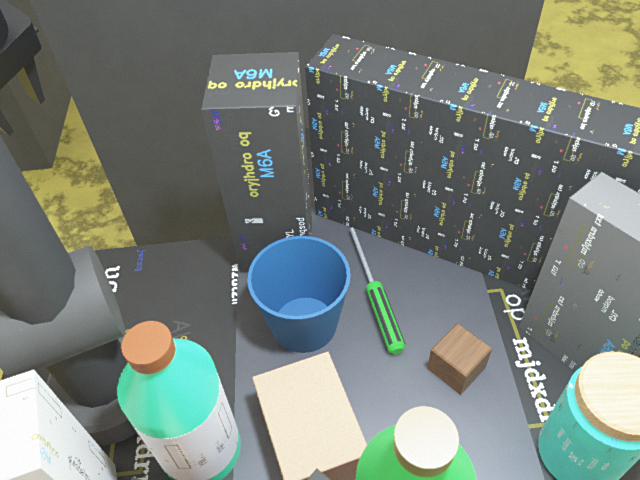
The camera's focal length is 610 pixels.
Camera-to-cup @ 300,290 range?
58.0 centimetres
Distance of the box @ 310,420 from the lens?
46.3 centimetres
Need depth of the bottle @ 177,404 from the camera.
38.5 centimetres
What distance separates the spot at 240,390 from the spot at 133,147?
51.8 centimetres
